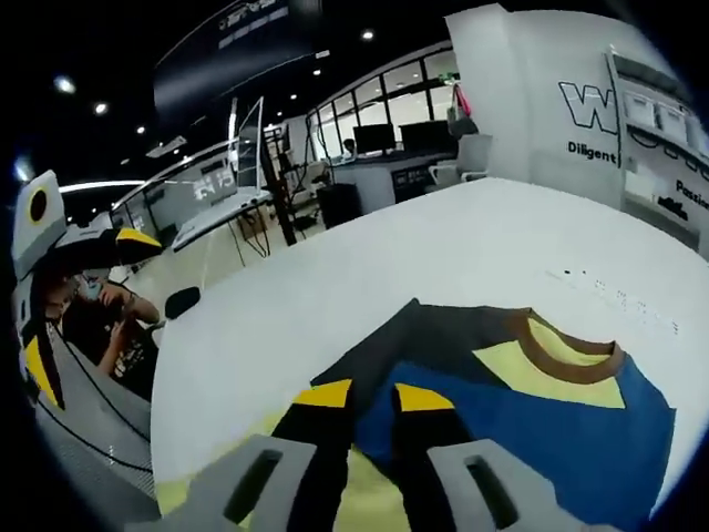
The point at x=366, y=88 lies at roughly 139 in from the camera.
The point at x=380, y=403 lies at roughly 7 in from the camera.
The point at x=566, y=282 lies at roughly 9 in from the camera.
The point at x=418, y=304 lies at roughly 10 in from the camera.
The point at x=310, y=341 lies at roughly 10 in from the camera.
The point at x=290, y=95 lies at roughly 155 in from the camera.
